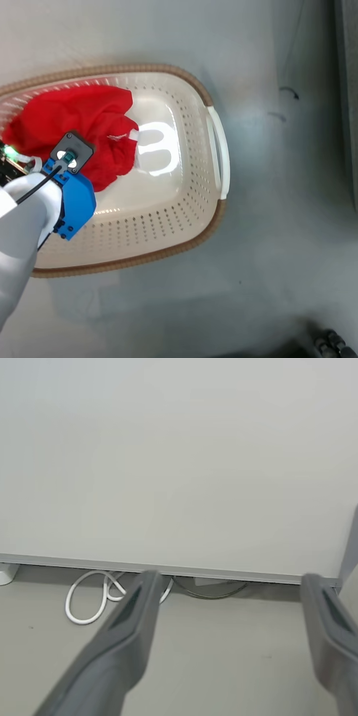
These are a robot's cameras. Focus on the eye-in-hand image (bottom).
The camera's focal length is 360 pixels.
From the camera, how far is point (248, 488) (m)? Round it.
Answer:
Roughly 0.57 m from the viewpoint.
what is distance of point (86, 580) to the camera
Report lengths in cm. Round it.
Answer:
It's 78 cm away.
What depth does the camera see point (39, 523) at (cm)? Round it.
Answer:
About 69 cm from the camera.
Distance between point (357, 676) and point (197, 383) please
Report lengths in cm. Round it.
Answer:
Somewhere around 51 cm.
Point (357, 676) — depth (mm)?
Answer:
That's 66 mm.
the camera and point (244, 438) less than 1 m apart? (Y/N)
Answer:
Y.
